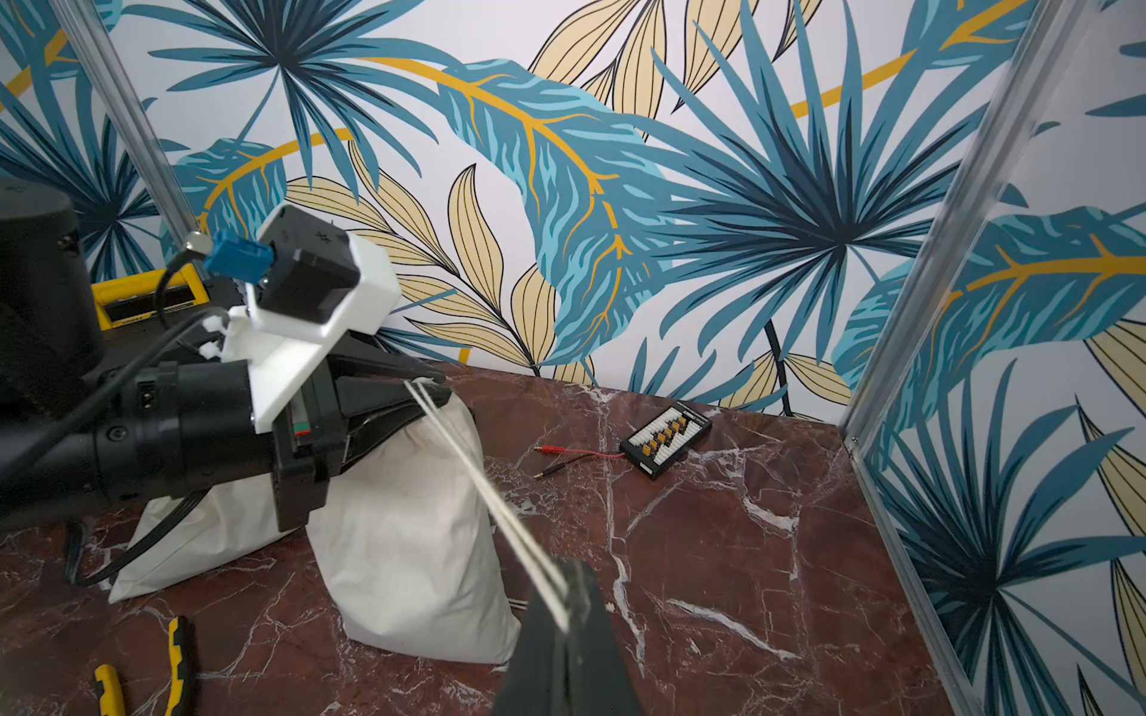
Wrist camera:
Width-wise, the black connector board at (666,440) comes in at seven centimetres.
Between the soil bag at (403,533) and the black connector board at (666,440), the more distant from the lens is the black connector board.
